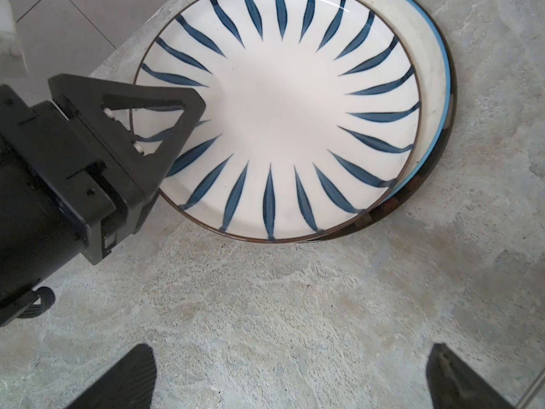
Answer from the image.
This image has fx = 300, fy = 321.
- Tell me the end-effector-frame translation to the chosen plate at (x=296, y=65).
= right 0.7 centimeters / up 6.3 centimeters / forward 20.9 centimeters
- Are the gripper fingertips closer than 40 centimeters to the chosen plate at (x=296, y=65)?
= yep
